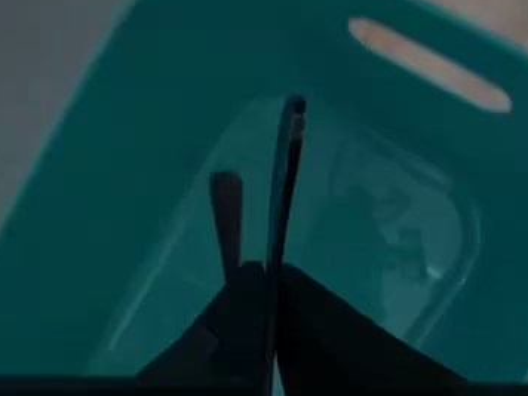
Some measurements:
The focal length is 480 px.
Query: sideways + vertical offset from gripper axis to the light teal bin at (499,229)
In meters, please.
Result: right by 0.117; down by 0.033
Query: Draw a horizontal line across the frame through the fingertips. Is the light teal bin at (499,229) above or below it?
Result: above
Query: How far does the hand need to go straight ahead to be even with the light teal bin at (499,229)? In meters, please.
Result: 0.115
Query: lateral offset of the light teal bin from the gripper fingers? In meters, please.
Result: right by 0.117
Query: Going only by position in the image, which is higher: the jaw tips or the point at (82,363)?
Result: the jaw tips
